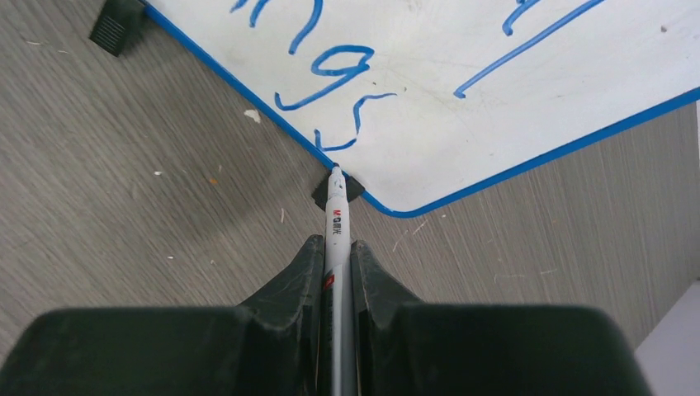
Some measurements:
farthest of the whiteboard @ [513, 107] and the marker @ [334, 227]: whiteboard
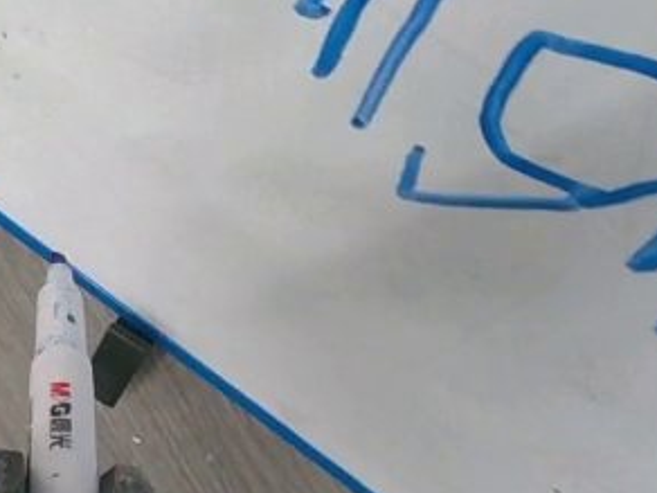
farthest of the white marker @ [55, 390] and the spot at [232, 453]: spot at [232, 453]
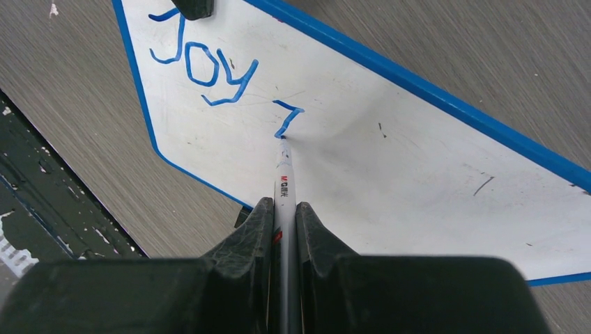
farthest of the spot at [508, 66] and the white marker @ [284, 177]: spot at [508, 66]
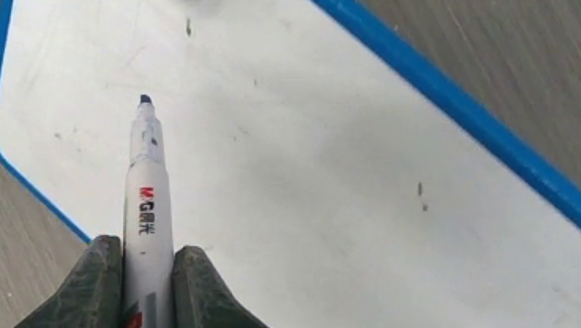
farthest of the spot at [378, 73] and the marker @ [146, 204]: spot at [378, 73]
